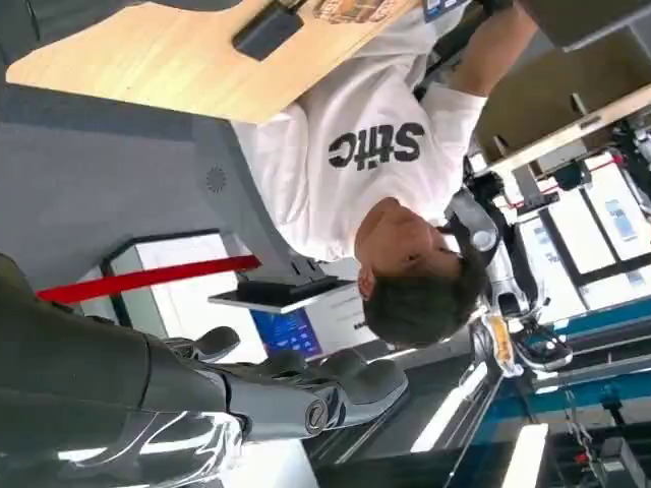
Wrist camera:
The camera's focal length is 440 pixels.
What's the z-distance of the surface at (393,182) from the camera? 88.9 cm
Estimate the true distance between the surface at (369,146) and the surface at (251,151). 23.1 cm
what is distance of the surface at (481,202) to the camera 196.0 cm
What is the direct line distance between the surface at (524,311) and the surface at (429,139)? 114.9 cm
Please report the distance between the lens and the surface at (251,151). 81.2 cm
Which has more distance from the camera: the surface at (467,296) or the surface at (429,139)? the surface at (429,139)
